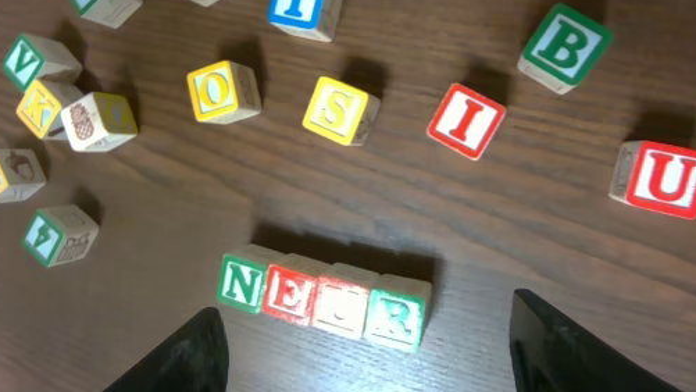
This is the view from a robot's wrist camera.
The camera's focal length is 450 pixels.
(1) Tap the yellow cube at 341,113 on its side nearest the block at 467,118. Does it scoot right or left as the camera sees it?
Solution: left
(2) If the yellow cube at 341,113 and the block at 467,118 swapped places, on which side of the yellow cube at 341,113 would the block at 467,118 then be in the image, left or right?
Solution: left
(3) In the camera's view, shifting the gripper which way, left or right, would widen the sideways gap to the red-edged cube at 661,173?
Solution: left
(4) Want the red-edged cube at 661,173 closer to the image centre? Push it from which side, right or left?
Solution: right
